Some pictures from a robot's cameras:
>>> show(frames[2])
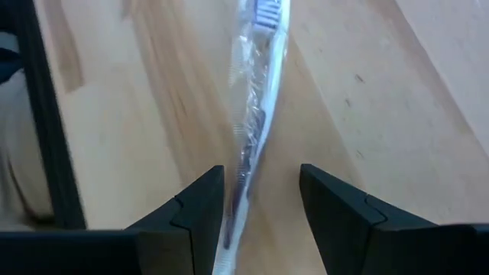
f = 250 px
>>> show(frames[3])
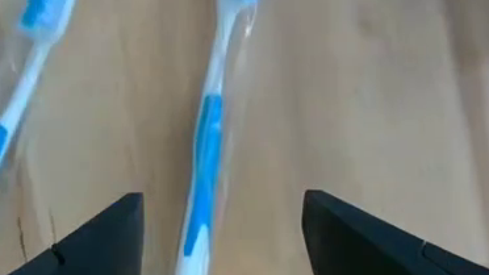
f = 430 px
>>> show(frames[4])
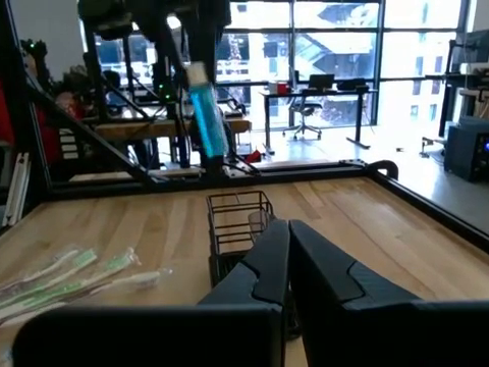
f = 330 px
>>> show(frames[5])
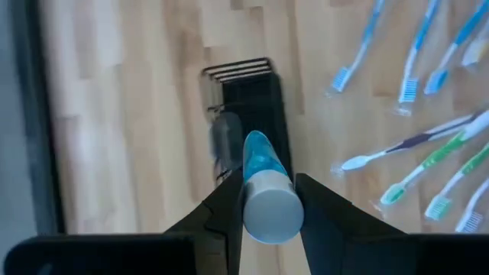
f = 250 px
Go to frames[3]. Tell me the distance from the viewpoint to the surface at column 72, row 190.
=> 15.4 centimeters
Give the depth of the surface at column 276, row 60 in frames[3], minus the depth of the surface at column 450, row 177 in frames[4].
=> -288.2 centimeters
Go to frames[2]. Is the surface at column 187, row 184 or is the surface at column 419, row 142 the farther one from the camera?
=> the surface at column 187, row 184
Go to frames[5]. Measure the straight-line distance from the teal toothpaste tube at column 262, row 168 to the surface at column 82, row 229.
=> 42.0 centimeters
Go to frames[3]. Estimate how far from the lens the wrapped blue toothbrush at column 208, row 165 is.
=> 15.8 centimeters
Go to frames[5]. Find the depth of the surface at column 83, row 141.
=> 39.1 centimeters
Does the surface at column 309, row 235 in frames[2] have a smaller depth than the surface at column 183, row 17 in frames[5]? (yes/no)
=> yes
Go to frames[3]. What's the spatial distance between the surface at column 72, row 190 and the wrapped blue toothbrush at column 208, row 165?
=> 5.2 centimeters
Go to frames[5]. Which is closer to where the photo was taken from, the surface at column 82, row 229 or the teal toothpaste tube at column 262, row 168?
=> the teal toothpaste tube at column 262, row 168
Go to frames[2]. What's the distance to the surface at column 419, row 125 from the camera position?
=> 9.4 centimeters
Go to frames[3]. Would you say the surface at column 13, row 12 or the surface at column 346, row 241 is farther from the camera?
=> the surface at column 13, row 12
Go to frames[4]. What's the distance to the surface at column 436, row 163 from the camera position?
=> 344.3 centimeters
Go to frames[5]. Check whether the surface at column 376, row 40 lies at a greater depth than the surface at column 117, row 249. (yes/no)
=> yes
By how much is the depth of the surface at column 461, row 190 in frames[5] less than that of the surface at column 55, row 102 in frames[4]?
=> 34.7 centimeters
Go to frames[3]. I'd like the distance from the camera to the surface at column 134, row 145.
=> 15.8 centimeters
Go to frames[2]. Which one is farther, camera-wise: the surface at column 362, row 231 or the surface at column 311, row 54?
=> the surface at column 311, row 54
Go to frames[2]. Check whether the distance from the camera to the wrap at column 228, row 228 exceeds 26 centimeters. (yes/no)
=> no
